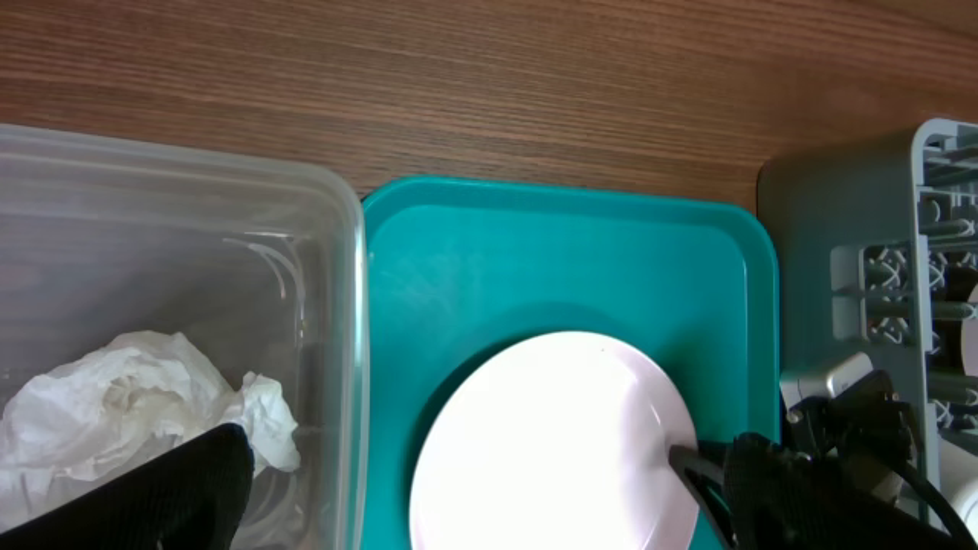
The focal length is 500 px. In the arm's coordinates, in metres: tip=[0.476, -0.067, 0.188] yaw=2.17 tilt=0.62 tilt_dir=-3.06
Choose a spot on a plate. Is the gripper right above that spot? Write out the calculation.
Plate: at (544, 474)
Where the gripper would land: (371, 361)
Offset right in the image ≈ 0.105 m
Offset up in the image ≈ -0.071 m
Image right, in the arm's axes = (cos(yaw), sin(yaw)) = (cos(2.17), sin(2.17)) = (-0.564, 0.826)
Image up, in the arm's axes = (-sin(yaw), cos(yaw)) = (-0.826, -0.564)
Move = offset right × image right + offset up × image up = 0.105 × (-0.564, 0.826) + (-0.071) × (-0.826, -0.564) = (-0.001, 0.127) m
Goal = tip + move = (0.476, -0.067) + (-0.001, 0.127) = (0.475, 0.060) m
Length of the move = √((-0.001)² + 0.127²) = 0.127 m
Lined up (within 0.02 m)? 0.127 ≥ 0.02, so no
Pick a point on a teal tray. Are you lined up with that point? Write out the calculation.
Teal tray: at (511, 262)
Where the gripper would land: (371, 361)
Offset right in the image ≈ 0.082 m
Offset up in the image ≈ 0.059 m
Image right, in the arm's axes = (cos(yaw), sin(yaw)) = (cos(2.17), sin(2.17)) = (-0.564, 0.826)
Image up, in the arm's axes = (-sin(yaw), cos(yaw)) = (-0.826, -0.564)
Move = offset right × image right + offset up × image up = 0.082 × (-0.564, 0.826) + 0.059 × (-0.826, -0.564) = (-0.095, 0.034) m
Goal = tip + move = (0.476, -0.067) + (-0.095, 0.034) = (0.381, -0.033) m
Length of the move = √((-0.095)² + 0.034²) = 0.101 m
Lined up (within 0.02 m)? 0.101 ≥ 0.02, so no
